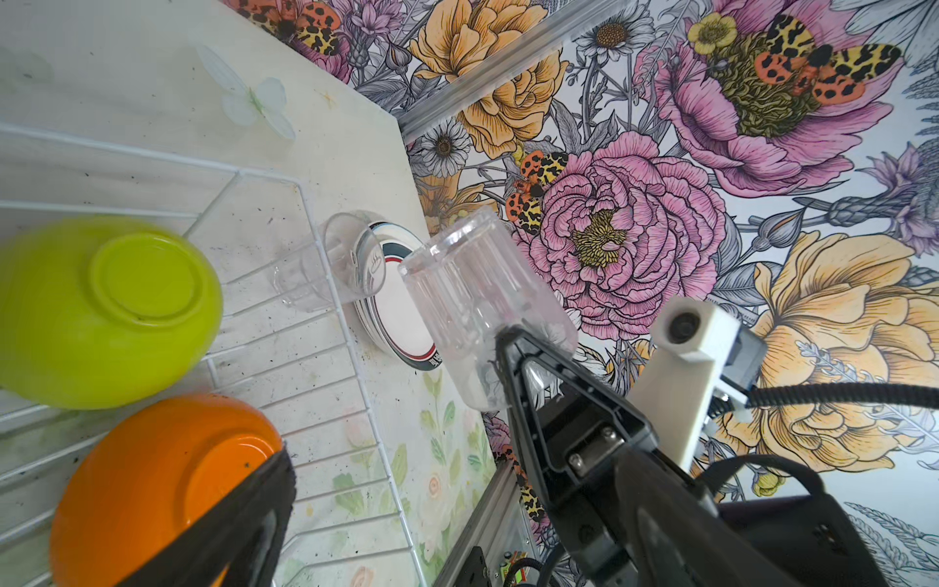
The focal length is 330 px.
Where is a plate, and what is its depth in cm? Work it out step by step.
Location: (389, 314)
Edges: (380, 221), (403, 361)
Apparent size = √((403 − 380)² + (361 − 221)²) = 142 px
Physical size ≈ 18.6 cm
Distance from the camera = focal length × physical size / apparent size = 330 × 18.6 / 142 = 43.2 cm
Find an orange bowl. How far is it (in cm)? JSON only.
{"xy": [181, 453], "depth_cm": 18.1}
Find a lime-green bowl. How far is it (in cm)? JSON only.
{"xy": [109, 290], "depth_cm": 16.9}
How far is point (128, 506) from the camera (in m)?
0.166
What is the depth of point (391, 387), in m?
0.449
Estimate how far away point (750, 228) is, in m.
0.520
